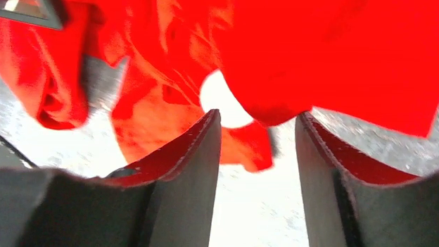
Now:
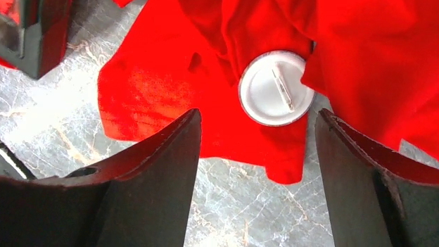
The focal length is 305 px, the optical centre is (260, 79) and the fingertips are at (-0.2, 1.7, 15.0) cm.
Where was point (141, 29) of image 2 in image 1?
[128, 79]
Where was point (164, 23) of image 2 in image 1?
[140, 70]
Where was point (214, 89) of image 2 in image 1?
[188, 110]
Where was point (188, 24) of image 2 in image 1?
[151, 67]
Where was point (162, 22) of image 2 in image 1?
[139, 70]
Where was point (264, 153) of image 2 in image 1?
[237, 151]
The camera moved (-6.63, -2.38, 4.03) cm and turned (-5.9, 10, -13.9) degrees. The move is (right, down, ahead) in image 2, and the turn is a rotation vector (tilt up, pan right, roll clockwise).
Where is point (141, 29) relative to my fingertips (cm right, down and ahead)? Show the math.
Match in image 1: (128, 79)
Lens distortion: small
Corrected for the turn = (128, 79) rotated by (5.9, -10, 13.9) degrees = (66, 4)
Parallax in x = 66 - 141 = -75 px
Pixels from centre = 66 - 260 = -194 px
Depth = (focal length * move right - pixels from centre * move ahead) / parallax = (305 * (-6.63) - (-194) * 4.03) / (-75) = (-2022.15 - (-781.82)) / (-75) = -1240.33 / (-75) = 16.5 cm
Right of the camera = (x - centre x) * depth / focal length = (141 - 260) * 16.5 / 305 = -6.4 cm
Down from the camera = (y - centre y) * depth / focal length = (29 - 79) * 16.5 / 305 = -2.7 cm
Offset = (right, down, depth) - fingertips = (-6.4, -2.7, 16.5) - (-0.2, 1.7, 15.0) = (-6.2, -4.4, 1.5) cm
Between the fingers? no
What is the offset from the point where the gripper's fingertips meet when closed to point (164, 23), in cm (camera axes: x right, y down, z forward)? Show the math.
Match in image 1: (140, 70)
Lens distortion: small
Corrected for the turn = (140, 70) rotated by (5.9, -10, 13.9) degrees = (82, -2)
Parallax in x = 82 - 164 = -82 px
Pixels from centre = 82 - 260 = -178 px
Depth = (focal length * move right - pixels from centre * move ahead) / parallax = (305 * (-6.63) - (-178) * 4.03) / (-82) = (-2022.15 - (-717.34)) / (-82) = -1304.81 / (-82) = 15.9 cm
Right of the camera = (x - centre x) * depth / focal length = (164 - 260) * 15.9 / 305 = -5.0 cm
Down from the camera = (y - centre y) * depth / focal length = (23 - 79) * 15.9 / 305 = -2.9 cm
Offset = (right, down, depth) - fingertips = (-5.0, -2.9, 15.9) - (-0.2, 1.7, 15.0) = (-4.8, -4.6, 0.9) cm
Between the fingers? no
